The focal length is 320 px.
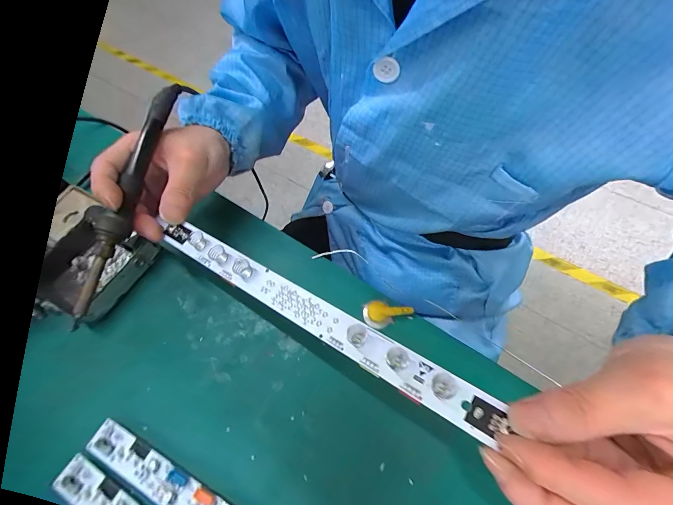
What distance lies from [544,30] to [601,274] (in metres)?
1.15

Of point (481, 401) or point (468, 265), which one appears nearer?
point (481, 401)

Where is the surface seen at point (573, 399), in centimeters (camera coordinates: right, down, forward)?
(10.2, 6.4, 13.9)

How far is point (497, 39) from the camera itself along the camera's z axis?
18.0cm

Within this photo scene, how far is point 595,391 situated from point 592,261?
117.6 centimetres

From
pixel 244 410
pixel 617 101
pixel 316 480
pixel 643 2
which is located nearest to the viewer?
pixel 643 2

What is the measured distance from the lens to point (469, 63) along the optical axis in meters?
0.20

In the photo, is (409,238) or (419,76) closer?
(419,76)

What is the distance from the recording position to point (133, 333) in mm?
281

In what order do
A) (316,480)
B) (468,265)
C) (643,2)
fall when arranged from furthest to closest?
(468,265), (316,480), (643,2)

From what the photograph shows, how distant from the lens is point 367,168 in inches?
12.45

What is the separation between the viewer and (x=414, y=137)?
255 mm

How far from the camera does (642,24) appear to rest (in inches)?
6.15

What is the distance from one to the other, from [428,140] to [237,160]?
0.19m

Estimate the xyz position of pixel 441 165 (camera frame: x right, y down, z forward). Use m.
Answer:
(0.088, -0.072, 0.268)

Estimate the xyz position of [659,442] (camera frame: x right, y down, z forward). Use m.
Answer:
(0.128, 0.075, 0.127)

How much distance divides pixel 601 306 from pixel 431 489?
1065 mm

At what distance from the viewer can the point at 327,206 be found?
0.51 metres

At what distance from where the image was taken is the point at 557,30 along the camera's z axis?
17.0 cm

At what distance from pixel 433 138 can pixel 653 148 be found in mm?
126

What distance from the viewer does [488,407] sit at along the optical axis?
15.6cm

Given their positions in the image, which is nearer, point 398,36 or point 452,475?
point 398,36

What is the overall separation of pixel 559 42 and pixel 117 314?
381 millimetres
